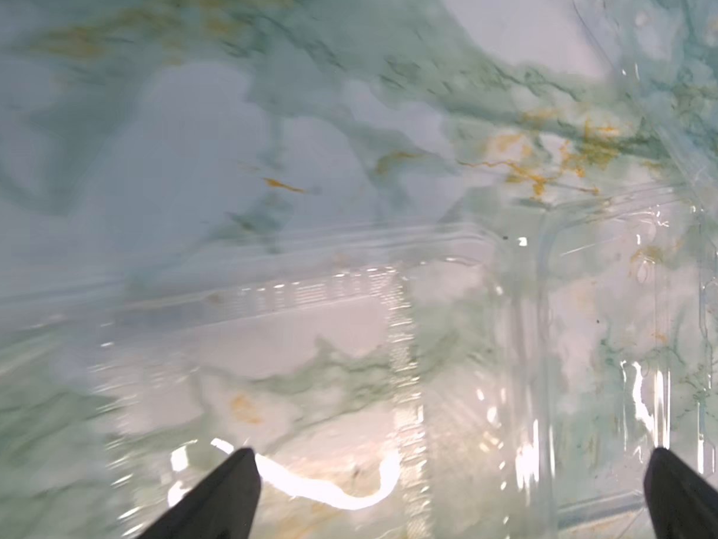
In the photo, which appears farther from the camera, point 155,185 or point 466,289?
point 466,289

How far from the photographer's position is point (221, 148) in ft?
0.44

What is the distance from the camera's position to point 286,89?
0.439ft

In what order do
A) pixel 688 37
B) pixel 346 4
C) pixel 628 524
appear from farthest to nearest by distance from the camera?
1. pixel 628 524
2. pixel 688 37
3. pixel 346 4

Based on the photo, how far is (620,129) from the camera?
155mm

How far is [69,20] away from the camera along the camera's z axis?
124 mm

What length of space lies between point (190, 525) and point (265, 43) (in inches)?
4.74

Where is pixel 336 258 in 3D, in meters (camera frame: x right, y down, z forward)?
(-0.006, -0.004, 0.145)

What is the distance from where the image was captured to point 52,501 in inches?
5.64

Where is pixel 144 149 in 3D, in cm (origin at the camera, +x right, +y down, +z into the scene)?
(-6.1, -3.3, 13.1)

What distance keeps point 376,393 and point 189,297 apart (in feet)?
0.23

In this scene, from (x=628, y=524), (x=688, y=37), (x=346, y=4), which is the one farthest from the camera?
(x=628, y=524)

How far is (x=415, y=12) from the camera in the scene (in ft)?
0.45

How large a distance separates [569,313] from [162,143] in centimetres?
16.4

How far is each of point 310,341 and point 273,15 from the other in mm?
101

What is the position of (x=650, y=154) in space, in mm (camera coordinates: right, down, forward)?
(137, -50, 160)

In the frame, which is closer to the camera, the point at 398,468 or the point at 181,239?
the point at 181,239

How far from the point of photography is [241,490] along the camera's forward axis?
0.10 metres

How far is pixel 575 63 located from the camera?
148mm

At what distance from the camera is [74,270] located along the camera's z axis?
0.13 m

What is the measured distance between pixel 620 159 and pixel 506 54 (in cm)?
7.1

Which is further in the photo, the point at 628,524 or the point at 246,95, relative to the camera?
the point at 628,524

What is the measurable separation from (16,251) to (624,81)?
222 millimetres
